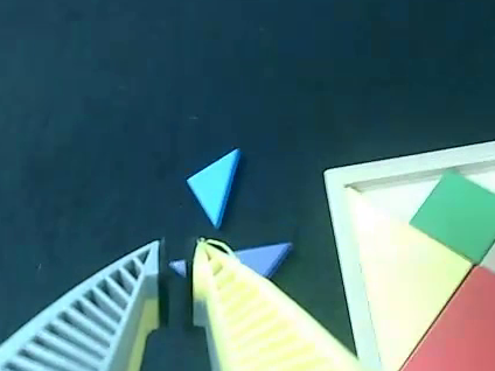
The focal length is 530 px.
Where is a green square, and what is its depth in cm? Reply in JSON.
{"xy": [464, 216], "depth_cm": 25.5}
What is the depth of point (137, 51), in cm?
36.5
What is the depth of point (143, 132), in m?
0.34
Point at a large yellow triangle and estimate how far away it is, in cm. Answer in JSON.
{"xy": [411, 274], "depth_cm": 25.2}
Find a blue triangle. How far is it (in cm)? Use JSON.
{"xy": [209, 184], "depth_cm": 29.9}
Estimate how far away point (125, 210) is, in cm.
31.5
